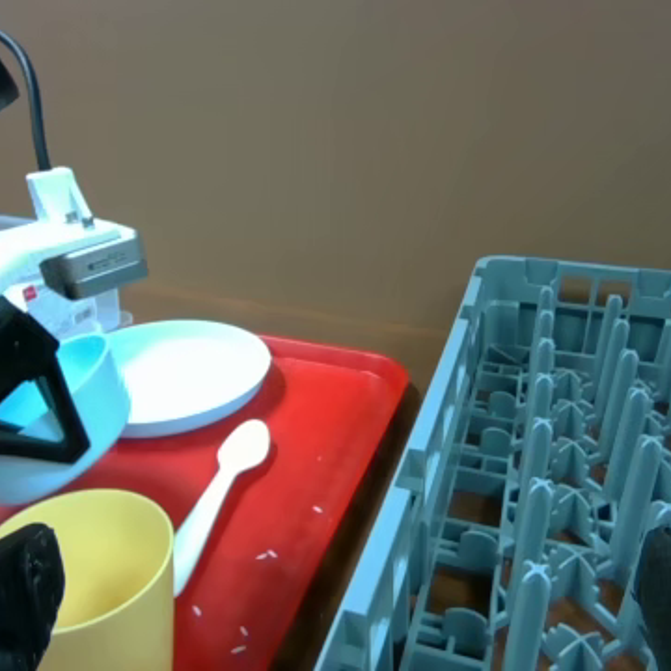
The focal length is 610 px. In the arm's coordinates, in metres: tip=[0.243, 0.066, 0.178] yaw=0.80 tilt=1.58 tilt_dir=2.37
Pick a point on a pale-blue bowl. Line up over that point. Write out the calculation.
Pale-blue bowl: at (95, 390)
Going straight down, the gripper lands: below the image
Gap right in the image ≈ -0.141 m
Gap up in the image ≈ 0.217 m
Image right, in the arm's axes = (cos(yaw), sin(yaw)) = (cos(0.80), sin(0.80)) = (0.697, 0.717)
Image up, in the arm's axes = (-sin(yaw), cos(yaw)) = (-0.717, 0.697)
Move = gap right · image right + gap up · image up = -0.141 · (0.697, 0.717) + 0.217 · (-0.717, 0.697) = (-0.254, 0.050) m
New position = tip + move = (0.243, 0.066) + (-0.254, 0.050) = (-0.011, 0.116) m
Distance to move = √((-0.254)² + 0.050²) = 0.259 m
Lined up already (within 0.02 m)? 0.259 ≥ 0.02, so no
